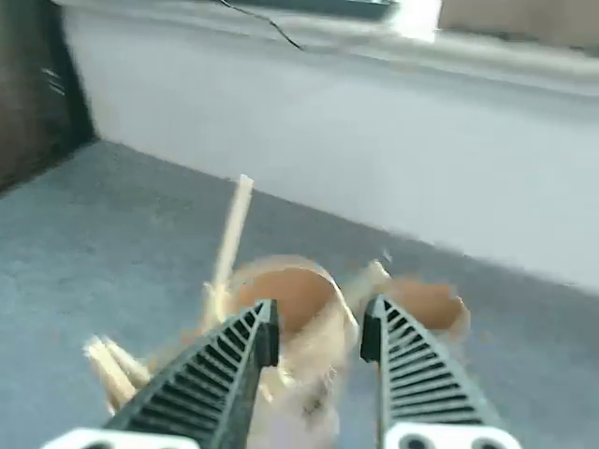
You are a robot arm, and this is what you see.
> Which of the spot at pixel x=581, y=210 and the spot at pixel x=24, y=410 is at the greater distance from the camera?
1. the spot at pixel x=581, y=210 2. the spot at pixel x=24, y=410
1. the spot at pixel x=581, y=210
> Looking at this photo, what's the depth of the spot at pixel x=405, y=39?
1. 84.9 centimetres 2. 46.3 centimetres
2. 46.3 centimetres
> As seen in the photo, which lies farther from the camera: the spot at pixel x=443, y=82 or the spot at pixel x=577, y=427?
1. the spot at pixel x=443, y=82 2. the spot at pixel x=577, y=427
1. the spot at pixel x=443, y=82
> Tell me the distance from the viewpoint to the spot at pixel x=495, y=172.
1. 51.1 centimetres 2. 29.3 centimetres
1. 51.1 centimetres
